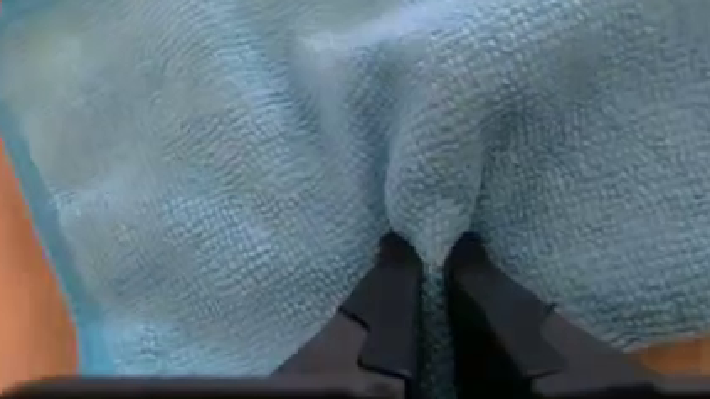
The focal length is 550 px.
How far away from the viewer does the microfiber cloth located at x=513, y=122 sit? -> Its depth is about 9.8 cm.
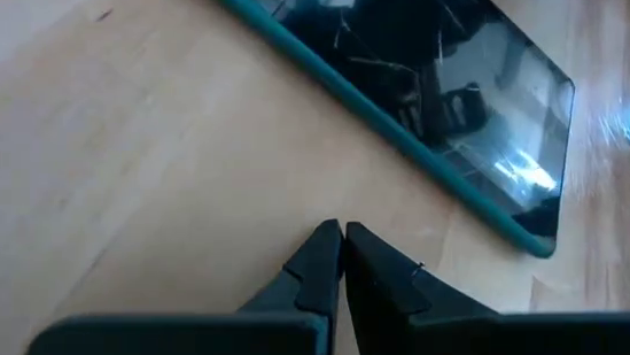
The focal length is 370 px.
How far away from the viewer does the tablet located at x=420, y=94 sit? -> Its depth is about 13.7 cm.
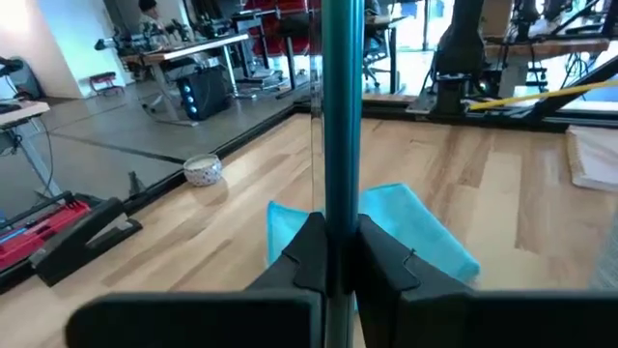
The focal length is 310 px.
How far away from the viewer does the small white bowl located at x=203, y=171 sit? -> Its depth is about 55.3 cm.
